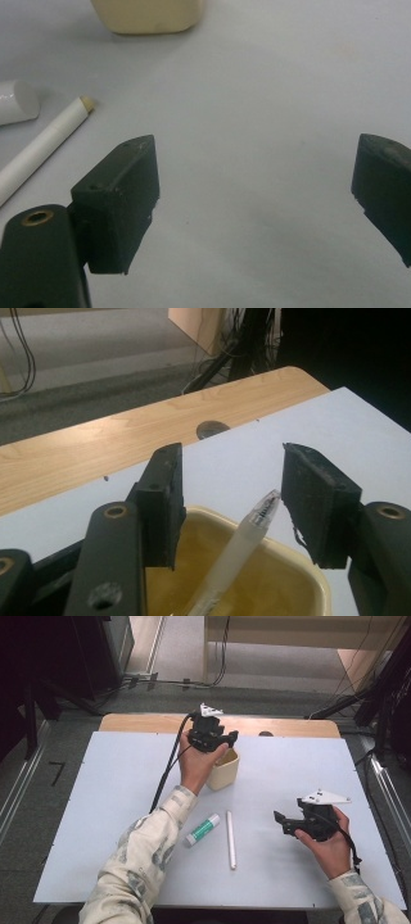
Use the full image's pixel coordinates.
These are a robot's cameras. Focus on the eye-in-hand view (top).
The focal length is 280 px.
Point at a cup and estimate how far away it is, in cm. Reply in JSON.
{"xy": [147, 16], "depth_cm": 20.9}
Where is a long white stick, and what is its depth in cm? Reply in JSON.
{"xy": [28, 159], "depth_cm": 16.0}
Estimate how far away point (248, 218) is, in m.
0.148
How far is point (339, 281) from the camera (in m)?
0.131
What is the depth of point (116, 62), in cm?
21.6
